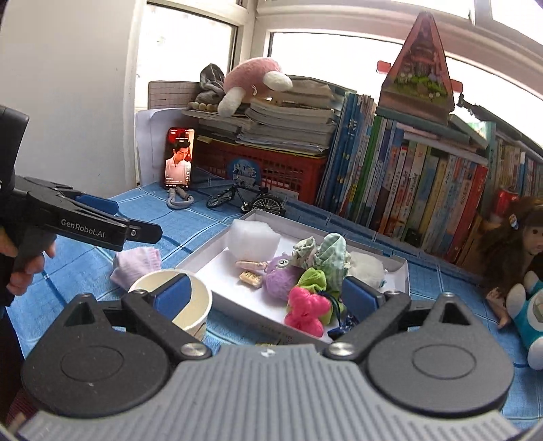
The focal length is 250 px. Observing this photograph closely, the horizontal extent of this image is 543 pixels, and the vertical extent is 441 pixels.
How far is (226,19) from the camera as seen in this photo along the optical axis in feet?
1.97

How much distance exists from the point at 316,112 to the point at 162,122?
390mm

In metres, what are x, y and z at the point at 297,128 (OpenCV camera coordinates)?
(0.059, -0.189, 0.511)

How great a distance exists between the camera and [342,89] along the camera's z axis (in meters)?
0.49

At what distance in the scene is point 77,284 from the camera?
0.28 metres

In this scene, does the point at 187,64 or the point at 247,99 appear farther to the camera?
the point at 187,64

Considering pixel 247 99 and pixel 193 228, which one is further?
pixel 247 99

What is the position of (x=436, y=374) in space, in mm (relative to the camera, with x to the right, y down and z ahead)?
(37, 35, 39)

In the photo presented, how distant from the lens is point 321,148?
49.3 cm

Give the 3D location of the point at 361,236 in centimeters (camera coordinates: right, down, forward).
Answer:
(19.6, 4.1, 51.7)

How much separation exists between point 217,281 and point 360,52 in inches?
28.10

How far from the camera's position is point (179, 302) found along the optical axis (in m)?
0.11

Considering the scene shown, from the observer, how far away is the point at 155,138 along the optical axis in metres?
0.58

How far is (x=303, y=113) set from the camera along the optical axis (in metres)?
0.49

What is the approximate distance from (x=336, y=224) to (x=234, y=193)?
235 millimetres

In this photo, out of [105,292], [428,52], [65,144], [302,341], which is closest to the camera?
[302,341]

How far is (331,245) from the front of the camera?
301 millimetres

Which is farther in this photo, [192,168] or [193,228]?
[192,168]

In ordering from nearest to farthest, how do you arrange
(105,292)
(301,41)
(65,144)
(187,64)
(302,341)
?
(302,341) < (105,292) < (65,144) < (187,64) < (301,41)

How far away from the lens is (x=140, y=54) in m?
0.46

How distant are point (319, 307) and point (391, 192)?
37.5cm

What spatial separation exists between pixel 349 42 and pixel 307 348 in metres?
0.81

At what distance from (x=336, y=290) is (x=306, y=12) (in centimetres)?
78.7
